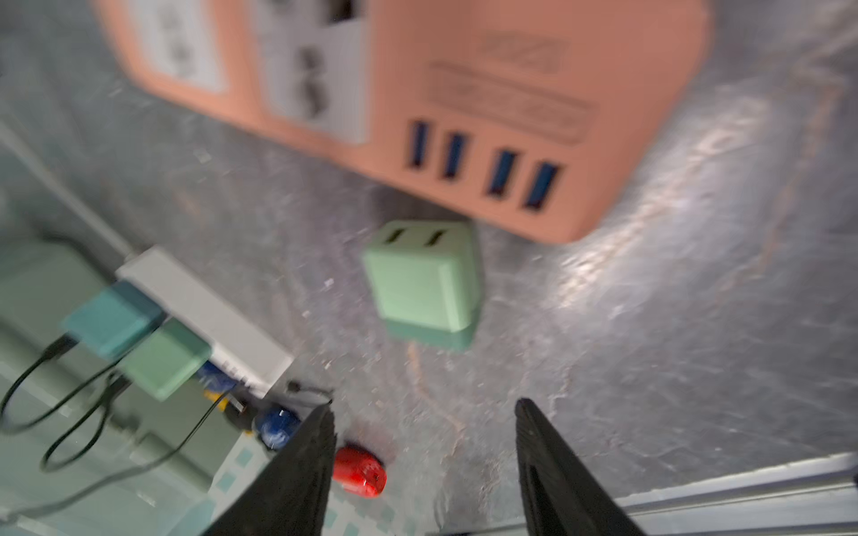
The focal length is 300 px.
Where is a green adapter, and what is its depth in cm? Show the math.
Location: (424, 283)
Endpoints: (422, 220), (422, 342)
Span in pixels = 342 - 220 = 122 px
Actual span: about 4.9 cm
Distance = focal length * actual span / span in pixels = 300 * 4.9 / 122 = 12.0 cm
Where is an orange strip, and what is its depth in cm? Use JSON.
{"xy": [464, 92], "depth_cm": 6.6}
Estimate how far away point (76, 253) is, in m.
0.368
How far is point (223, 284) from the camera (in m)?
0.256
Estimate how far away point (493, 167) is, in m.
0.072
